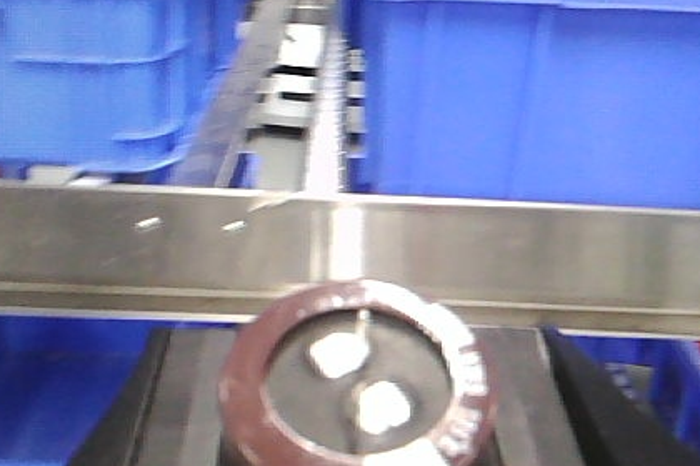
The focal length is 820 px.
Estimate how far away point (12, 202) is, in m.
0.545
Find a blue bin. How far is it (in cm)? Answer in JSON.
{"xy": [635, 50], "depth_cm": 51.0}
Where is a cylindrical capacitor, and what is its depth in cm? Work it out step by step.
Pixel: (357, 400)
Edges: (224, 436), (490, 436)
Span in the image = 490 − 224 = 266 px
Actual span ≈ 2.6 cm
Depth = focal length × actual span / span in the image = 820 × 2.6 / 266 = 8.0 cm
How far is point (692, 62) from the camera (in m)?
0.510
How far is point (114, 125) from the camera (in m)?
0.575
